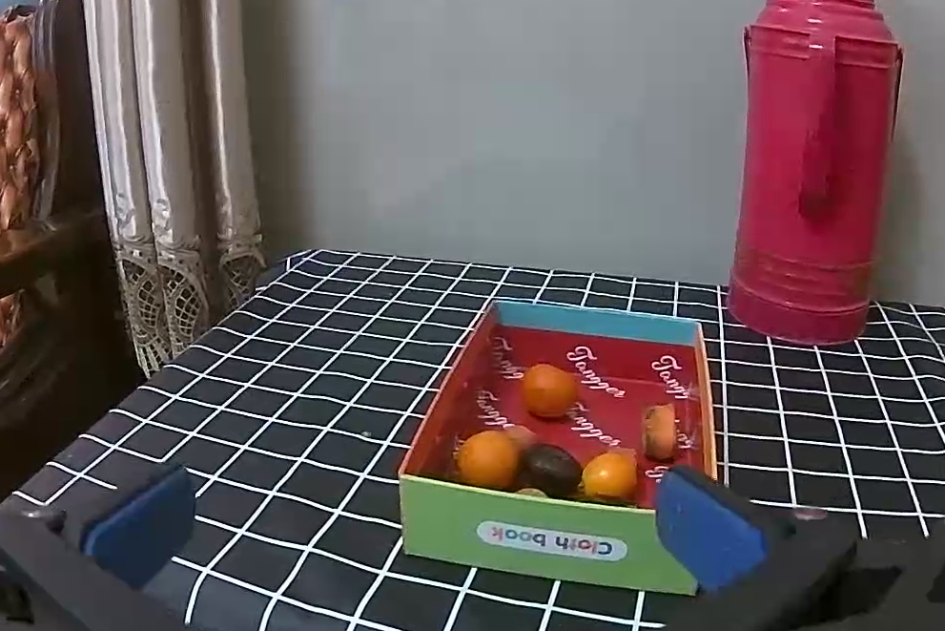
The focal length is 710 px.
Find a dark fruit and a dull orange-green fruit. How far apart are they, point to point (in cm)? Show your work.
Dark fruit: pixel (549, 471), depth ≈ 41.1 cm
Dull orange-green fruit: pixel (485, 462), depth ≈ 41.4 cm
Difference across the image ≈ 3.8 cm
Depth difference = 41.4 − 41.1 = 0.3 cm
Straight-line distance = √(difference across the image² + depth difference²) = √(3.8² + 0.3²) = 3.8 cm
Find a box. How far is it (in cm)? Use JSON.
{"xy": [628, 363], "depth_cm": 54.2}
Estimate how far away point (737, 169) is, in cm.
69.7
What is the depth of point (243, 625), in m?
0.33
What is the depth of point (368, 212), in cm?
85.8
